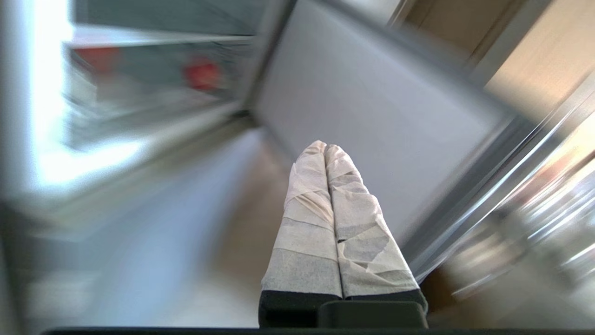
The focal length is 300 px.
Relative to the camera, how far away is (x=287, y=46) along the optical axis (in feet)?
2.446

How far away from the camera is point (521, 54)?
1570mm

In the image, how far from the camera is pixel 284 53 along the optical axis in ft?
2.467

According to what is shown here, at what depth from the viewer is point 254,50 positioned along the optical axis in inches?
29.77
